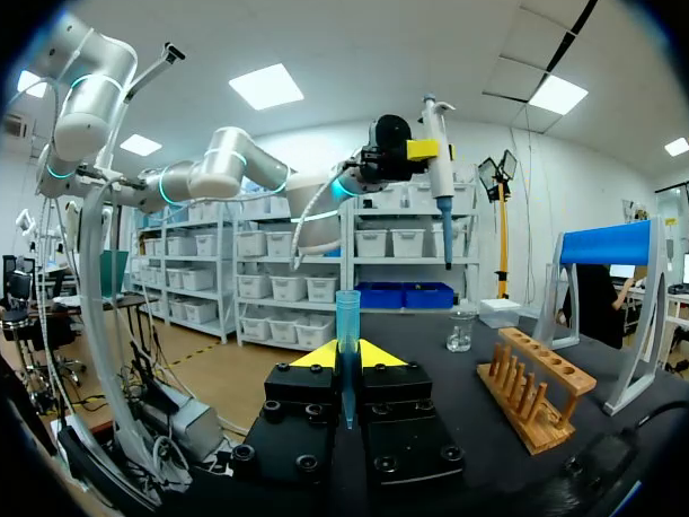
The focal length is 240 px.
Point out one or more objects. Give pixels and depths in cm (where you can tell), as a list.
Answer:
- pipette (439, 138): 24.6 cm
- glass beaker (462, 332)

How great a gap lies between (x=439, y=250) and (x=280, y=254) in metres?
1.436

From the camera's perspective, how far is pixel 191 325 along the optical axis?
7.939 ft

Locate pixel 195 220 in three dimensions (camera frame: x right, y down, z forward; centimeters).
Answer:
(-180.0, -45.0, 244.7)

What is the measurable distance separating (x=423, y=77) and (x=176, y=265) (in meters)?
3.829

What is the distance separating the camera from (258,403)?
129.7 cm

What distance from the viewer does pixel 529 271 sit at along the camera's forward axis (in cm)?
211.0

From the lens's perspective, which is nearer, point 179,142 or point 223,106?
point 223,106

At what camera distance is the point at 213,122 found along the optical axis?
2.380m

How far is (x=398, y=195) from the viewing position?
2.045 m

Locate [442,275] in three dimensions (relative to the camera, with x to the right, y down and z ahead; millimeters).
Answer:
(1042, 188, 2381)

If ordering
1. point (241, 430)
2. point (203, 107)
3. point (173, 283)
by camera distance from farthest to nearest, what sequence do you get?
1. point (173, 283)
2. point (203, 107)
3. point (241, 430)

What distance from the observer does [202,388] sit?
52.54 inches

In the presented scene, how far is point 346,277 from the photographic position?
2.036m

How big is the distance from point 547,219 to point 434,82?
6.663 ft

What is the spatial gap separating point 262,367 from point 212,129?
9.843 feet

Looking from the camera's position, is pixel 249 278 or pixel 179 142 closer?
pixel 249 278

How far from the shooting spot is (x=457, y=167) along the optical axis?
90.93 inches
